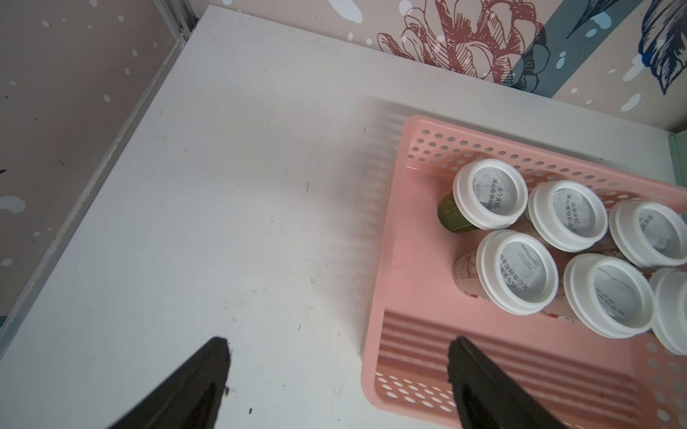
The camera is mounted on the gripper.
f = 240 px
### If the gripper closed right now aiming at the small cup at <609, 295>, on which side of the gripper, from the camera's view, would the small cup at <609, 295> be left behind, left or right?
Right

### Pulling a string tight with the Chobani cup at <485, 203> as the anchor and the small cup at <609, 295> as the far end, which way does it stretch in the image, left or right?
Right

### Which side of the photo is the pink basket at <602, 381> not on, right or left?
Left

